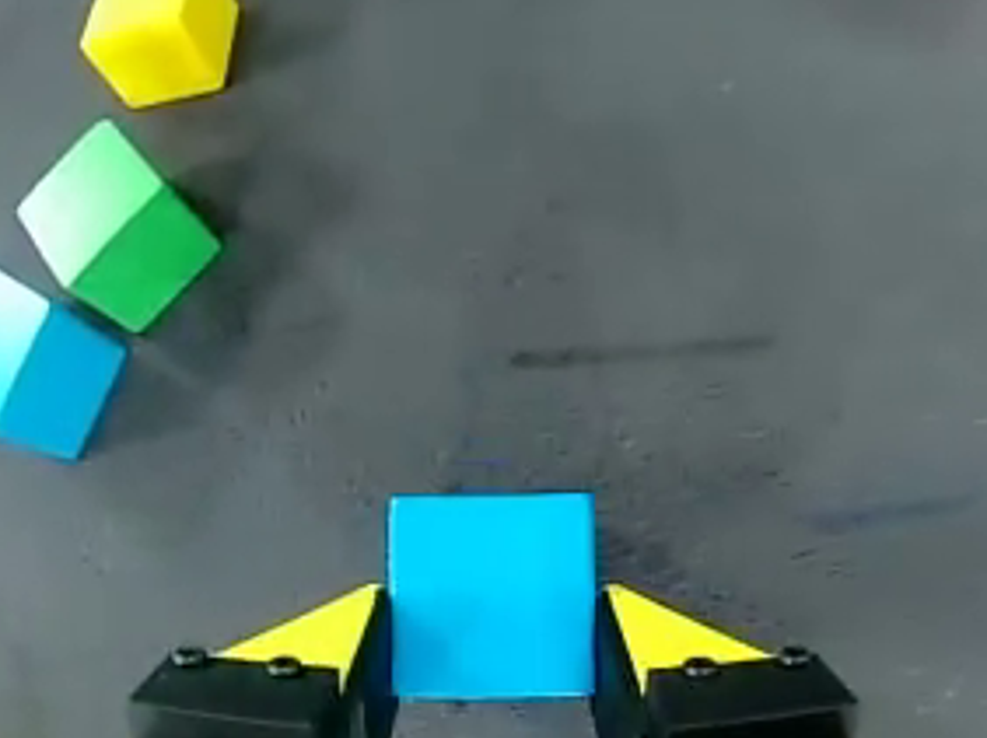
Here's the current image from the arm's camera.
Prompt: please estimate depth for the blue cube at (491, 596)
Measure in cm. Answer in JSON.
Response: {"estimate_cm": 10.1}

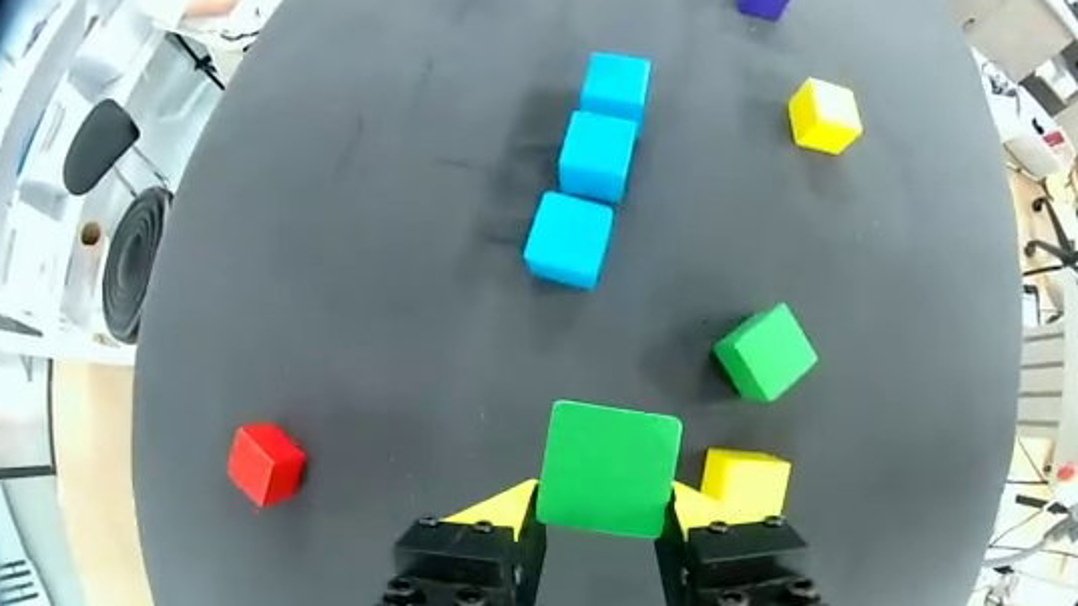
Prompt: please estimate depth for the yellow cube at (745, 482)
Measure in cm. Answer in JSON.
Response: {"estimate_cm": 15.9}

